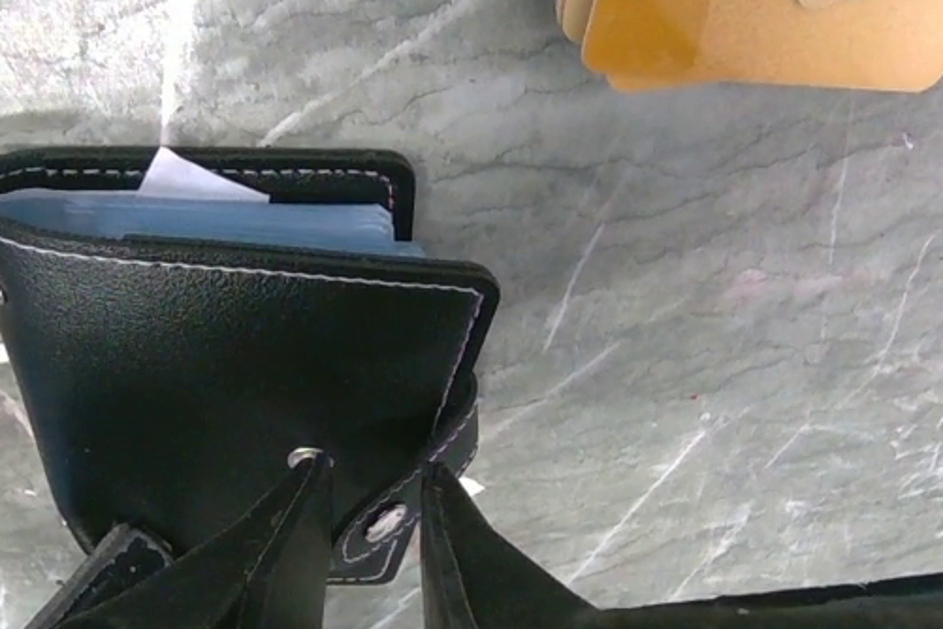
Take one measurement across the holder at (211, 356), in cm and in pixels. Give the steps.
True span ≈ 8.0 cm
Edge pixels: (12, 363), (475, 367)
Span in the image = sqrt((475 - 12)^2 + (367 - 363)^2) = 463 px
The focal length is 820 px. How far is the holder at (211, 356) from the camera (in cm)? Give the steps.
Depth = focal length * true span / span in the image = 820 * 8.0 / 463 = 14.2 cm
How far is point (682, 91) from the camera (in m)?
0.128
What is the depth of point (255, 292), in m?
0.128
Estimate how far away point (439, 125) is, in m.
0.129
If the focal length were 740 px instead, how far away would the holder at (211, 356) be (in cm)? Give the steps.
Depth = focal length * true span / span in the image = 740 * 8.0 / 463 = 12.8 cm
